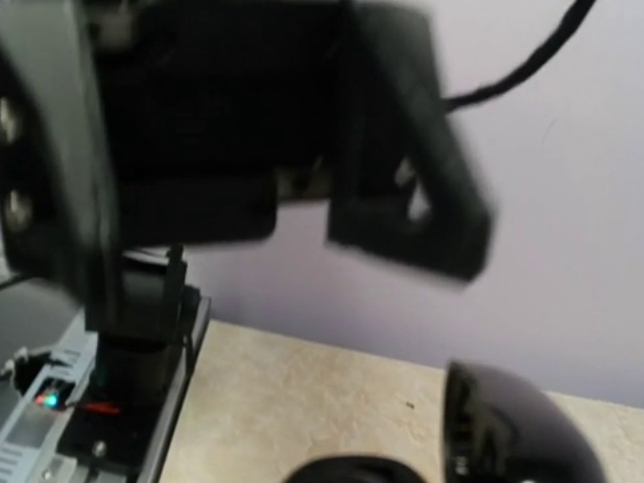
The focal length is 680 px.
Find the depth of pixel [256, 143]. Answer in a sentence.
The range from the camera to pixel [256, 143] is 0.176 metres.
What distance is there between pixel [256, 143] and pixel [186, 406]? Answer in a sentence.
As the crow flies, pixel [256, 143] to pixel [186, 406] is 0.472 metres.
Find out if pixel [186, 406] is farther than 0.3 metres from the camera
yes
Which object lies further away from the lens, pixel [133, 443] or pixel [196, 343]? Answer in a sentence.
In this photo, of pixel [133, 443] and pixel [196, 343], the more distant one is pixel [196, 343].
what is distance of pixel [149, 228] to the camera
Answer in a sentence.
Pixel [149, 228] sits 0.170 metres from the camera.
